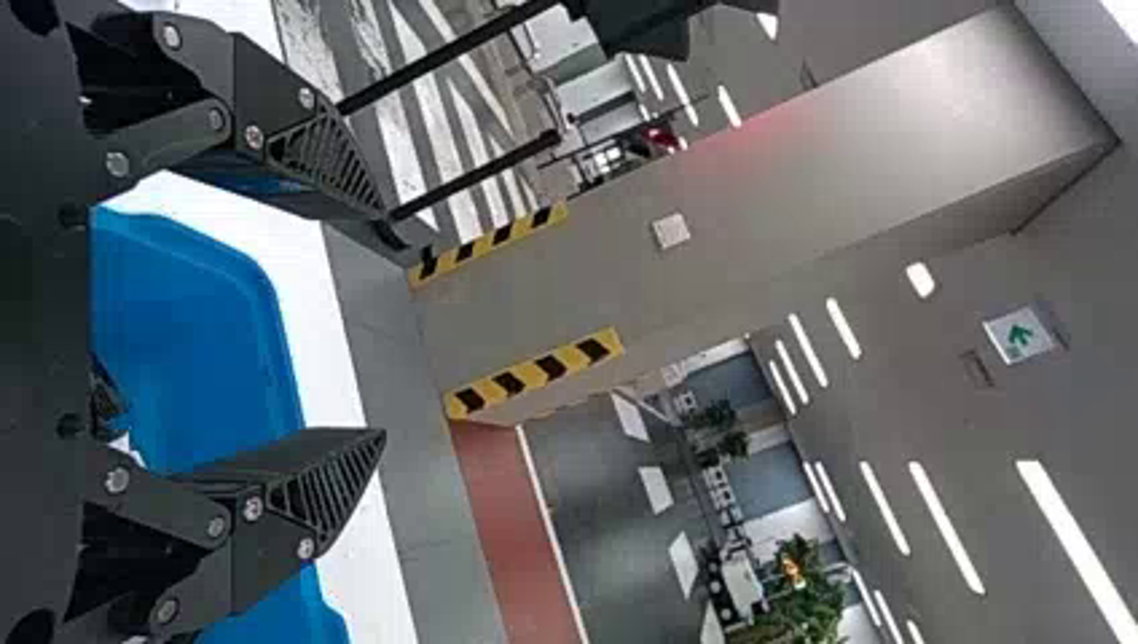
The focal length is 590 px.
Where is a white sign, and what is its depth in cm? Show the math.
Position in the image: (1021, 334)
Edge pixels: (993, 345), (1045, 324)
Size in pixels = √((1045 - 993)² + (345 - 324)²) = 56 px
Actual size ≈ 25.6 cm
Depth = focal length × actual size / size in pixels = 590 × 25.6 / 56 = 269.7 cm
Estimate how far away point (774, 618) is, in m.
8.002
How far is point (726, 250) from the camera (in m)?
2.303
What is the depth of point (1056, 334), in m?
2.748
